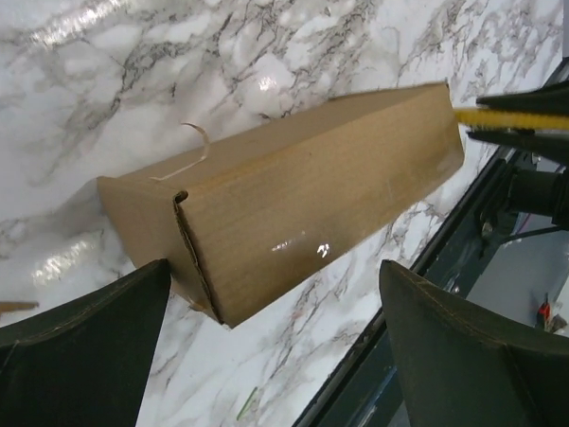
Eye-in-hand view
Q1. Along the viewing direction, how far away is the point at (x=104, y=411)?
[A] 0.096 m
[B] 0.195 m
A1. [A]

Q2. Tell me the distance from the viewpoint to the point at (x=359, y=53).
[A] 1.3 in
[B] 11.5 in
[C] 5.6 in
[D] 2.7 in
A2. [B]

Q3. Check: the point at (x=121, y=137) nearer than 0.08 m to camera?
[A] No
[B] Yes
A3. [A]

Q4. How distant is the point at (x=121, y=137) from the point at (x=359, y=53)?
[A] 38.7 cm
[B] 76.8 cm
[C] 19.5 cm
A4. [C]

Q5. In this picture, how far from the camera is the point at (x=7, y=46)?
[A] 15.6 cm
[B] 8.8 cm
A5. [A]

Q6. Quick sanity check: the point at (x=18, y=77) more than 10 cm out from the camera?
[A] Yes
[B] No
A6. [A]

